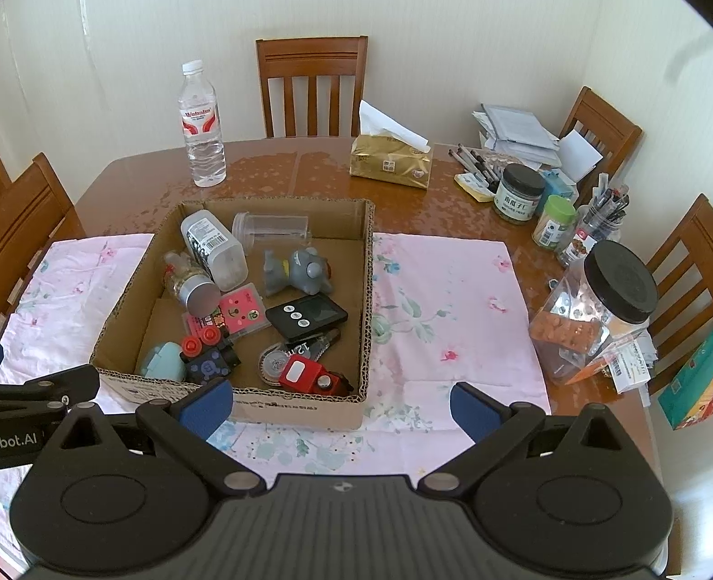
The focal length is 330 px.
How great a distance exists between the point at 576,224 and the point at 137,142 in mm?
1581

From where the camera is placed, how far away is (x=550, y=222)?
43.2 cm

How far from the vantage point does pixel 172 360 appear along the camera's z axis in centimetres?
28.4

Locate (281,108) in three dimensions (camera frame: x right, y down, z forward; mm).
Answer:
(-272, -677, 1105)

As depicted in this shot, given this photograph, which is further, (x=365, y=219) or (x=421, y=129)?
(x=421, y=129)

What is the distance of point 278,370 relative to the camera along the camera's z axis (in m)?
0.296

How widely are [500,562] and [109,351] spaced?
0.340 metres

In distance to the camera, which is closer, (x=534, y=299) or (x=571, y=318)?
(x=571, y=318)

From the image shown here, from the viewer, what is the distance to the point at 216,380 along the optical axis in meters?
0.118

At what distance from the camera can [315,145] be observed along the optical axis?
0.618 meters

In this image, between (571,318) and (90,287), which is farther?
(90,287)

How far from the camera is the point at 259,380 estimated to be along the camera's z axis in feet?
0.990

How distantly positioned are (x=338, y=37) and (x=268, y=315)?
1077mm

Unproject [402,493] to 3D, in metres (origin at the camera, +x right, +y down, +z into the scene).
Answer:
(0.009, 0.036, 0.052)

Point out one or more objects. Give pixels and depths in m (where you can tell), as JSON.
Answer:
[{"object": "black remote", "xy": [306, 316], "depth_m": 0.319}, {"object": "grey toy elephant", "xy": [300, 270], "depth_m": 0.342}, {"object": "pink floral cloth", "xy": [445, 306], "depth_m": 0.385}, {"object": "red toy", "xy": [309, 377], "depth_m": 0.256}, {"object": "clear cup", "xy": [272, 227]}]

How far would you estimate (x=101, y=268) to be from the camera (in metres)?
0.394

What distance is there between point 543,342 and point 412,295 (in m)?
0.165

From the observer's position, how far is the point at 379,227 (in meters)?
0.469
